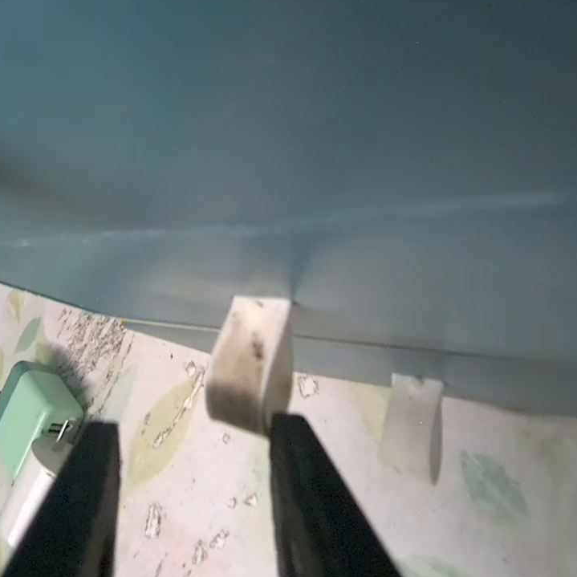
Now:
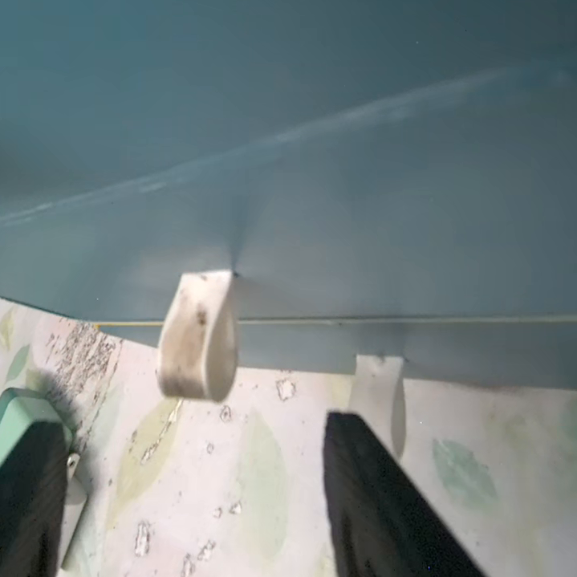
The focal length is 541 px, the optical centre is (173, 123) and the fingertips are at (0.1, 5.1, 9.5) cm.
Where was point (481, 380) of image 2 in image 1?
[521, 407]
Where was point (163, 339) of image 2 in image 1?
[212, 357]
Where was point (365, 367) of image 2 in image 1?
[401, 385]
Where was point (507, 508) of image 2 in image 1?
[538, 526]
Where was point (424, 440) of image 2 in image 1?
[453, 451]
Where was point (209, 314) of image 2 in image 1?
[267, 347]
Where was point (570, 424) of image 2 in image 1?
out of view
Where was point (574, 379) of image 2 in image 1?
out of view
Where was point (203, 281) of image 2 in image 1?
[258, 307]
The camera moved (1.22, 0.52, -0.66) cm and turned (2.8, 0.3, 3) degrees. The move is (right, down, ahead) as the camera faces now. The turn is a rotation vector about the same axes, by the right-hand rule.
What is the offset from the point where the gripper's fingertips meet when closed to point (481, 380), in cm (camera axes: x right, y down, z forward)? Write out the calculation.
Same point in image 1: (521, 407)
Lens distortion: small
With the camera's turn undone = (521, 407) rotated by (-2.8, -0.3, -3) degrees = (542, 421)
Parallax in x = 542 - 481 = 61 px
Pixels from centre = 542 - 173 = 369 px
Depth = (focal length * move right - pixels from centre * move ahead) / parallax = (541 * 1.22 - 369 * (-0.66)) / 61 = (660.02 - (-243.54)) / 61 = 903.56 / 61 = 14.8 cm
Right of the camera: about 8.4 cm
Down from the camera: about 6.6 cm
Offset = (right, down, depth) - fingertips = (8.4, 6.6, 14.8) - (0.1, 5.1, 9.5) = (8.3, 1.5, 5.3) cm
Between the fingers? no
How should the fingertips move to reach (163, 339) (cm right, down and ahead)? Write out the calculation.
Same point in image 1: (212, 357)
Lens distortion: small
With the camera's turn undone = (212, 357) rotated by (-2.8, -0.3, -3) degrees = (223, 387)
Parallax in x = 223 - 163 = 60 px
Pixels from centre = 223 - 173 = 50 px
Depth = (focal length * move right - pixels from centre * move ahead) / parallax = (541 * 1.22 - 50 * (-0.66)) / 60 = (660.02 - (-33)) / 60 = 693.02 / 60 = 11.6 cm
Right of the camera: about -0.2 cm
Down from the camera: about 4.3 cm
Offset = (right, down, depth) - fingertips = (-0.2, 4.3, 11.6) - (0.1, 5.1, 9.5) = (-0.3, -0.8, 2.1) cm
Between the fingers? no
